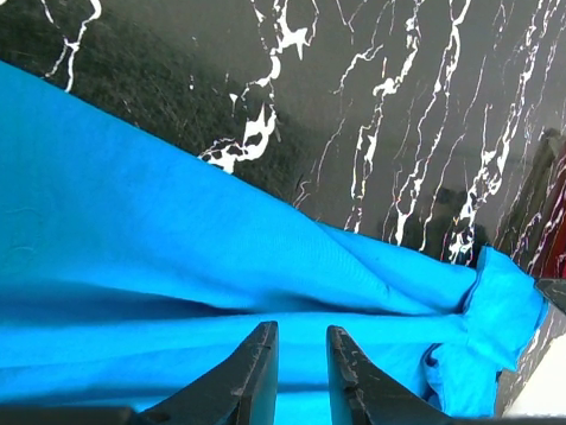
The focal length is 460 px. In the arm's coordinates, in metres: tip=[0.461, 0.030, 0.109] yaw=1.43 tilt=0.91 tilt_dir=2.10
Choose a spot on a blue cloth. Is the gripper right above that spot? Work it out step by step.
Blue cloth: at (101, 264)
Where the gripper would land: (183, 276)
Error right in the image ≈ -0.037 m
Error up in the image ≈ 0.016 m
Image right, in the arm's axes = (cos(yaw), sin(yaw)) = (cos(1.43), sin(1.43)) = (0.140, 0.990)
Image up, in the arm's axes = (-sin(yaw), cos(yaw)) = (-0.990, 0.140)
Move = error right × image right + error up × image up = -0.037 × (0.140, 0.990) + 0.016 × (-0.990, 0.140) = (-0.021, -0.034) m
Target = tip + move = (0.461, 0.030) + (-0.021, -0.034) = (0.440, -0.004) m
Distance to move = √((-0.021)² + (-0.034)²) = 0.040 m
Lined up (within 0.02 m)? 0.040 ≥ 0.02, so no
